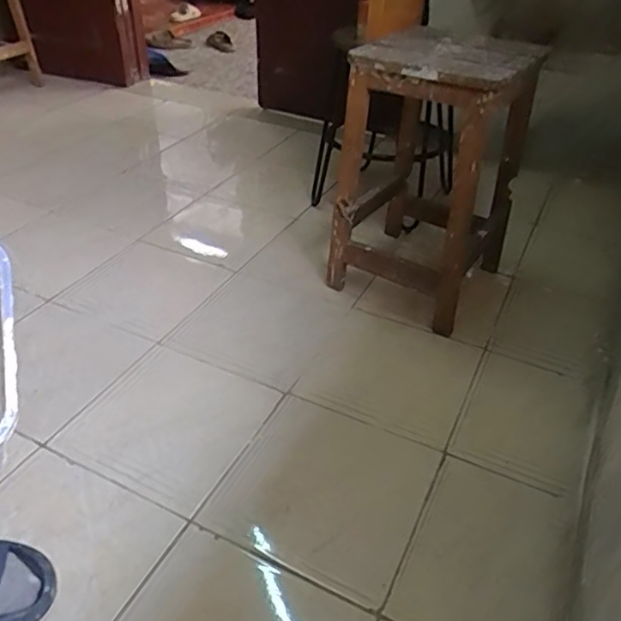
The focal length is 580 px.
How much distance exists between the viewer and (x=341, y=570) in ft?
2.698

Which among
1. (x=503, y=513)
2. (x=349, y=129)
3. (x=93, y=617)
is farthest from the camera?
(x=349, y=129)

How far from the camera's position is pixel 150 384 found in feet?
3.637

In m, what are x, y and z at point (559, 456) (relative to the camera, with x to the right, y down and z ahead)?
(0.432, 0.254, 1.007)

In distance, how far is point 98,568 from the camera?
2.680ft

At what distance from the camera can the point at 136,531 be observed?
860mm

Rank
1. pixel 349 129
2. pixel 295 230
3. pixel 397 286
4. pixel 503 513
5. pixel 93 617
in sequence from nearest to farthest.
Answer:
pixel 93 617 < pixel 503 513 < pixel 349 129 < pixel 397 286 < pixel 295 230

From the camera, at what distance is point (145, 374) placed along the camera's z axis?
113.4cm

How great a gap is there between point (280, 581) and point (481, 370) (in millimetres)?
604

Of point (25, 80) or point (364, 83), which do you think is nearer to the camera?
point (364, 83)

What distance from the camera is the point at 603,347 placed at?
4.063 ft

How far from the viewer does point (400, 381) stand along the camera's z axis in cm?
117.4

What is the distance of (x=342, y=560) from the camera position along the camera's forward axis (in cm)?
83.6

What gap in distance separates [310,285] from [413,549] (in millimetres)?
716

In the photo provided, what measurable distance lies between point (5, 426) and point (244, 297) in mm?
1160

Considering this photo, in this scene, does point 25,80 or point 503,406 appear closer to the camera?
point 503,406

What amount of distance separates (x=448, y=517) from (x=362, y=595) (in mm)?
200

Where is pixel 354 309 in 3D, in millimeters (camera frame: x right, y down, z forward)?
(101, -3, 1327)

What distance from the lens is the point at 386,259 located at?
1.300 metres

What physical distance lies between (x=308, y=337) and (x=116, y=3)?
6.575ft

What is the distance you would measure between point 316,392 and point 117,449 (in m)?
0.368

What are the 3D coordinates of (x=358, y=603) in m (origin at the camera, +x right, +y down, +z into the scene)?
(0.065, 0.397, 0.787)

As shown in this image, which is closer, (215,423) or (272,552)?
(272,552)
